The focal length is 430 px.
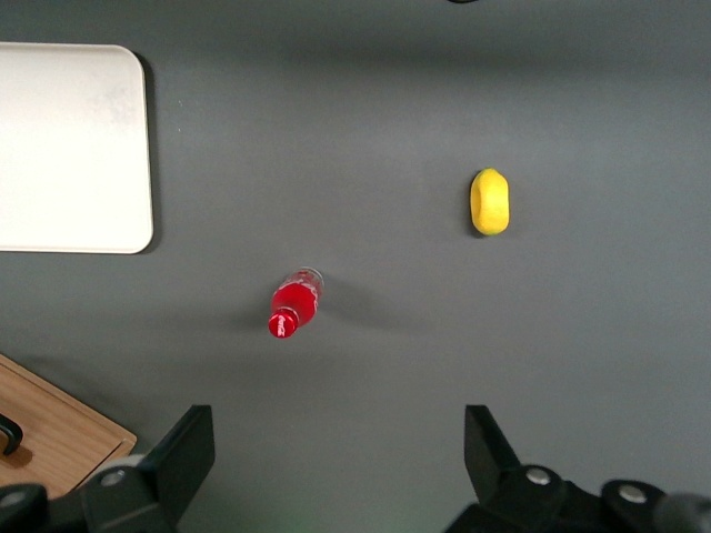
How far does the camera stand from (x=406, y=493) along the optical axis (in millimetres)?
660

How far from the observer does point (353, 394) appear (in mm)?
633

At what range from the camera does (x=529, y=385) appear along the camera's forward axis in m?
0.631

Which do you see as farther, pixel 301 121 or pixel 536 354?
pixel 536 354

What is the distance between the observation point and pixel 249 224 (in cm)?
59.2

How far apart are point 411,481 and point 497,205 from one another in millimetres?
436

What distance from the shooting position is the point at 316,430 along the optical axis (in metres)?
0.642

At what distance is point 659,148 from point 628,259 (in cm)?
15.4

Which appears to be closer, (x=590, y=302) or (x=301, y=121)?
(x=301, y=121)

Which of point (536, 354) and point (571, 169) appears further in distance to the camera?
point (536, 354)

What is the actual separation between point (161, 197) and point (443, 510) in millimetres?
630

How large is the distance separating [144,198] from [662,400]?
80.7cm

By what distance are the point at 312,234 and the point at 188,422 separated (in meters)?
0.475

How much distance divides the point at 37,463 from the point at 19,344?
195 mm

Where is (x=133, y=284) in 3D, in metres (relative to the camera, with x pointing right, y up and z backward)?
(-0.323, -0.025, -0.606)

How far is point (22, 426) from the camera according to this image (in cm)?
54.4

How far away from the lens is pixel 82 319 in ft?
2.014

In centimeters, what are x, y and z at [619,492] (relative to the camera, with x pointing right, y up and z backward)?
(5.4, -4.8, -8.9)

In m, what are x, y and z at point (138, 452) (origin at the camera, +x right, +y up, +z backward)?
(-0.340, -0.284, -0.649)

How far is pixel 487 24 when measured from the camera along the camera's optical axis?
0.545 metres

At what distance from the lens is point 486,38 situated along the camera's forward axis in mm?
548
